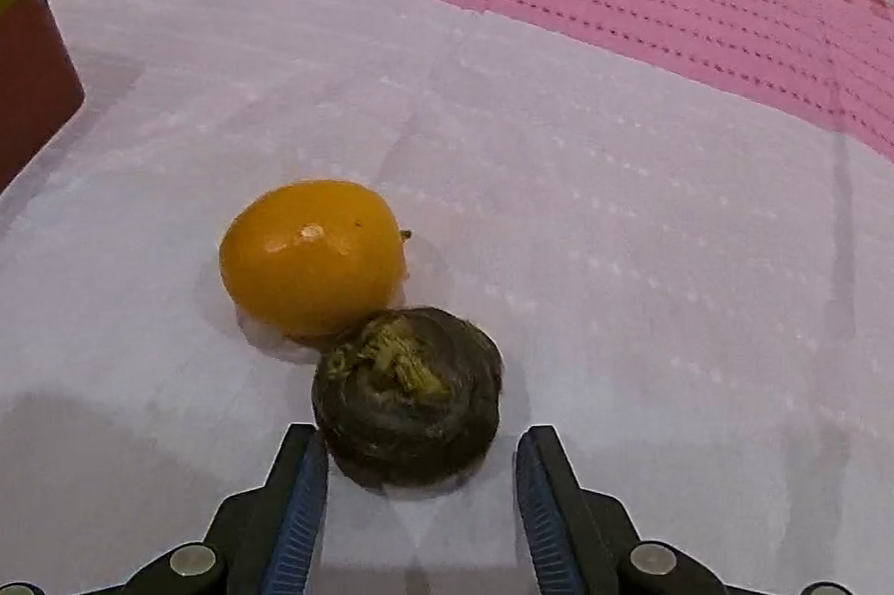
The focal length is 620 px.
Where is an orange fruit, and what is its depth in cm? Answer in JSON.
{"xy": [314, 257], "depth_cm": 12.0}
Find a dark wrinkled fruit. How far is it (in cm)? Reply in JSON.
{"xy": [405, 396], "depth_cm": 11.1}
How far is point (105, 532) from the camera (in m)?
0.116
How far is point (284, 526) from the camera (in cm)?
8.7
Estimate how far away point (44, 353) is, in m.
0.141
